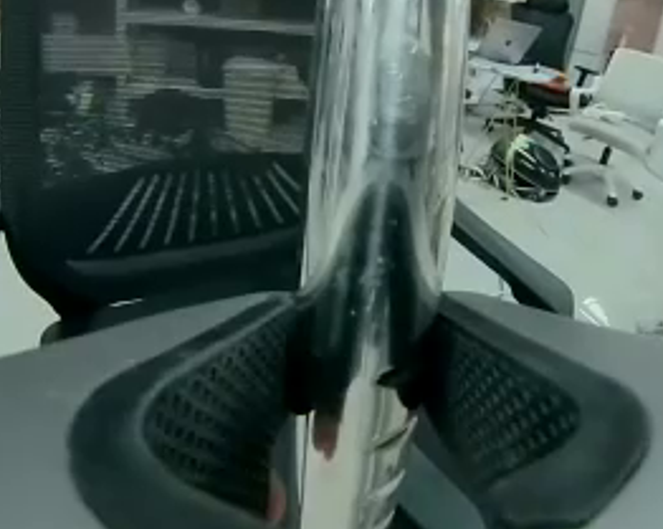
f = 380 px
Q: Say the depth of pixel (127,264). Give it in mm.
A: That's 492 millimeters.
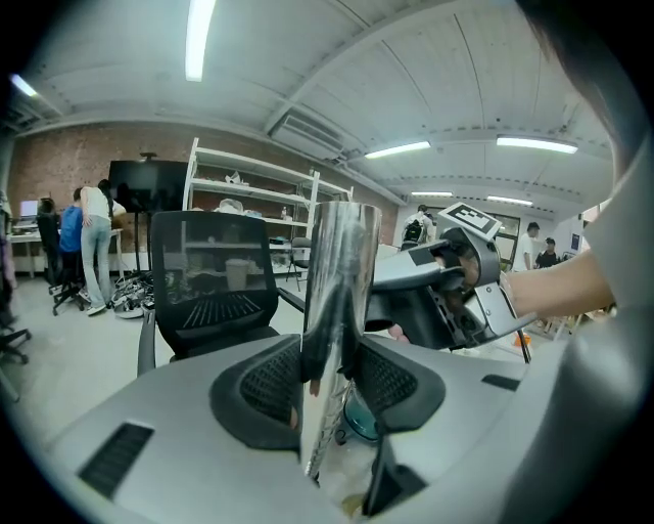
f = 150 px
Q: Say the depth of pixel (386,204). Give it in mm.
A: That's 5774 millimeters.
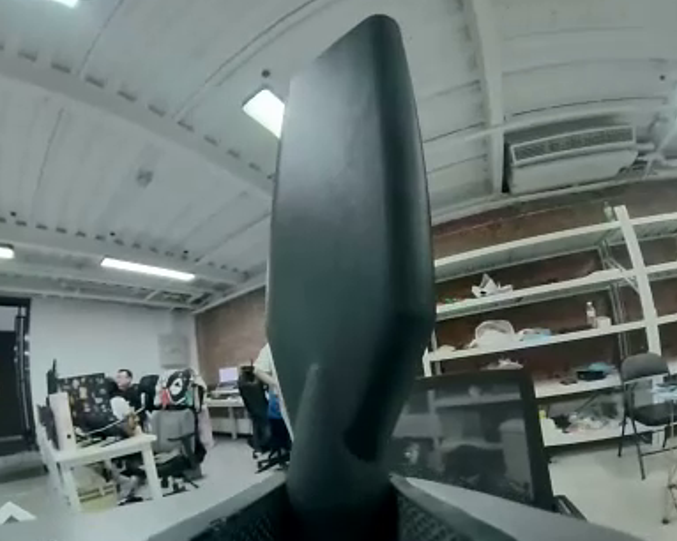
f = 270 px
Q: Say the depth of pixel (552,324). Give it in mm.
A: That's 2358 millimeters.
